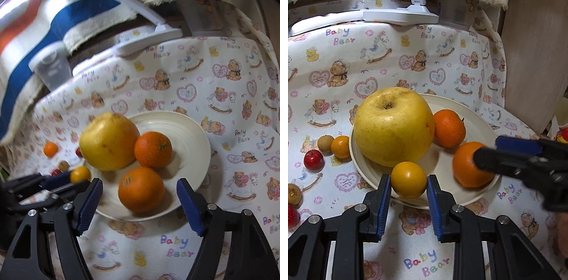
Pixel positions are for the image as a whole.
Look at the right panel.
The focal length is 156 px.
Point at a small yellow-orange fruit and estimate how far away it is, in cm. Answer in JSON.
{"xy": [408, 183], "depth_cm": 10.7}
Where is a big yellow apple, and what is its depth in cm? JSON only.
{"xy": [394, 126], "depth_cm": 12.6}
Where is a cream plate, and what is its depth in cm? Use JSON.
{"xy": [480, 124], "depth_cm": 22.1}
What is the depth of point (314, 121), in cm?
19.4
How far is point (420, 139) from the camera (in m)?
0.140
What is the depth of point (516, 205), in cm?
14.6
